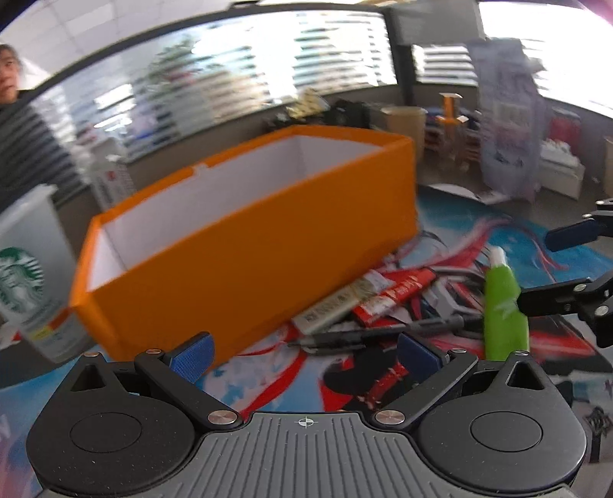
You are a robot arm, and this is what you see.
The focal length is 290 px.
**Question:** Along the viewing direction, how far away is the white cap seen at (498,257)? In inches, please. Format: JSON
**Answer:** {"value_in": 7.8}

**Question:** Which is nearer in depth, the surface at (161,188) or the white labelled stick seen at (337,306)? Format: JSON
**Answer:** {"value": "white labelled stick seen at (337,306)"}

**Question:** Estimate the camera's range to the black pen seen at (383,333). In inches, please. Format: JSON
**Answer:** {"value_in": 7.3}

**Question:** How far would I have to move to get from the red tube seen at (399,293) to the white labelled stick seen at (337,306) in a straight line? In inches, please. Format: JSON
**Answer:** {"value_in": 1.9}

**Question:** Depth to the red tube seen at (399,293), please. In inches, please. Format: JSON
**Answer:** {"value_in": 8.3}

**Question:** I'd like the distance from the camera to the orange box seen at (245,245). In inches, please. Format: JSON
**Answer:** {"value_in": 6.7}

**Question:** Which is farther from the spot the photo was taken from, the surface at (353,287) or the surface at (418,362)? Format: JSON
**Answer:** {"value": "surface at (353,287)"}

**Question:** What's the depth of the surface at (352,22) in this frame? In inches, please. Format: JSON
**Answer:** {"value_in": 18.3}

